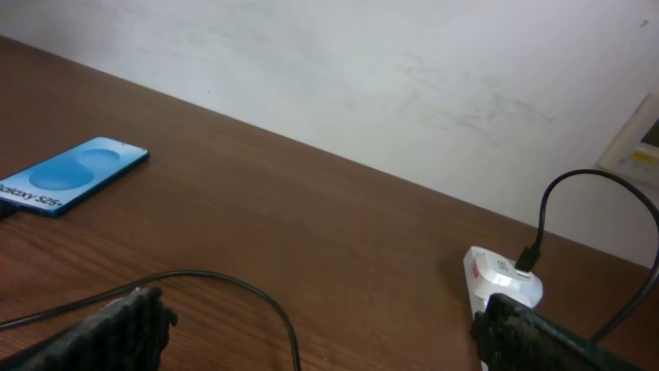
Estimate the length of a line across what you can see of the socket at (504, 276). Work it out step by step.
Real size ≈ 6.8 cm
Opposite edges: (466, 281), (533, 273)
Size in the image = √((533 − 466)² + (281 − 273)²) = 67 px
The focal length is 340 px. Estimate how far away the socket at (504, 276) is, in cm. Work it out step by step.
Distance from the camera = focal length × real size ÷ size in the image = 340 × 6.8 ÷ 67 = 34.5 cm
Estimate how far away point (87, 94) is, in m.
0.57
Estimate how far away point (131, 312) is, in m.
0.08
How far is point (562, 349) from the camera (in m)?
0.06
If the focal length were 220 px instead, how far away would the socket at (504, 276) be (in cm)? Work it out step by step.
Distance from the camera = focal length × real size ÷ size in the image = 220 × 6.8 ÷ 67 = 22.3 cm
